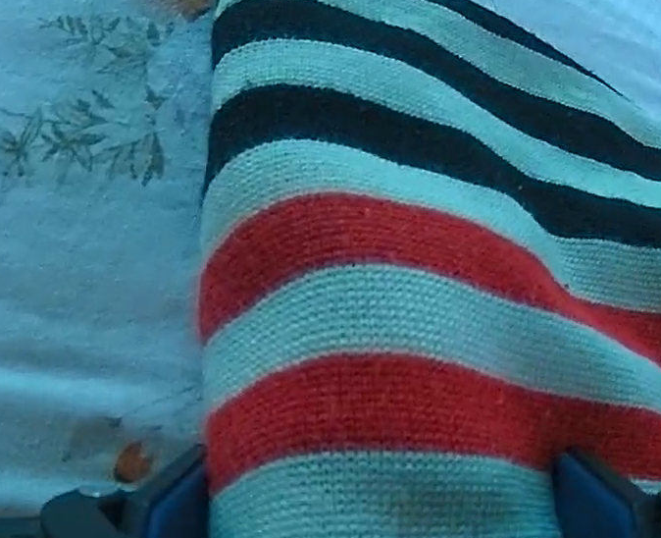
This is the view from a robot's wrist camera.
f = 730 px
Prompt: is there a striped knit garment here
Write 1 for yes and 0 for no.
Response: 1

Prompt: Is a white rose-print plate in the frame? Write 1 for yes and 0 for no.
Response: 0

